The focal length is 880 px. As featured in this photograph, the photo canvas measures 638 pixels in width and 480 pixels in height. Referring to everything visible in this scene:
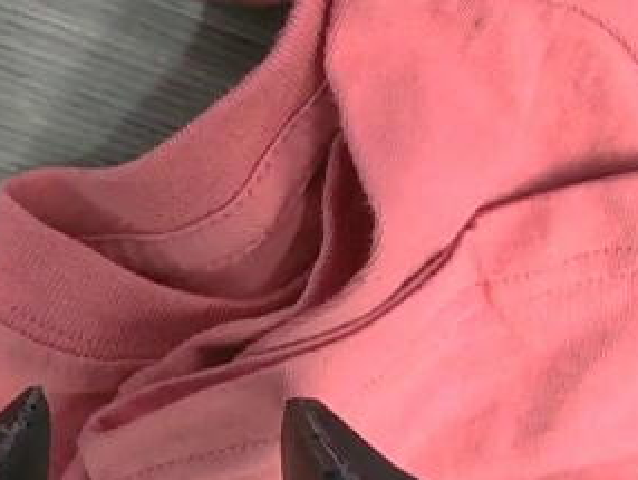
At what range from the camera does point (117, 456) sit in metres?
0.152

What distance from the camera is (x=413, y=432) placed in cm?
18.5

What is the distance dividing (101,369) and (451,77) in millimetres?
81

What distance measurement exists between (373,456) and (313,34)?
72 mm

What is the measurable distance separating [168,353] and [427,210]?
2.11 inches

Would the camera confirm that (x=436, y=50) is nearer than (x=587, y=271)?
Yes

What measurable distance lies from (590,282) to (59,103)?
11.2 cm

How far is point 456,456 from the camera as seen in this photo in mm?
190

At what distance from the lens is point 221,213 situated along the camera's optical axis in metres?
0.156

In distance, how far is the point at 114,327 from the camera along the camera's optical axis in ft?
0.514

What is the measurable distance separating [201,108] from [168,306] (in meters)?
0.043

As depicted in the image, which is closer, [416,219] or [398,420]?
[416,219]

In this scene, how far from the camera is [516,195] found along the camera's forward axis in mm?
180

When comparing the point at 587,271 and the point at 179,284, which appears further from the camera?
the point at 587,271

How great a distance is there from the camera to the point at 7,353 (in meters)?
0.153

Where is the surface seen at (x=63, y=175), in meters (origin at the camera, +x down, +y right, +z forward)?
(-0.012, -0.046, 0.156)

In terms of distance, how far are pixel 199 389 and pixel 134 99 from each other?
2.33 inches

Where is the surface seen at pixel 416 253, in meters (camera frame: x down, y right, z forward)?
(0.003, 0.017, 0.165)

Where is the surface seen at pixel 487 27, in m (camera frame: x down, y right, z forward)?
(-0.036, 0.028, 0.160)

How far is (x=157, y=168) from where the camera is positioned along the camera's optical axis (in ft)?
0.500

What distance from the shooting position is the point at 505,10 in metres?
0.160
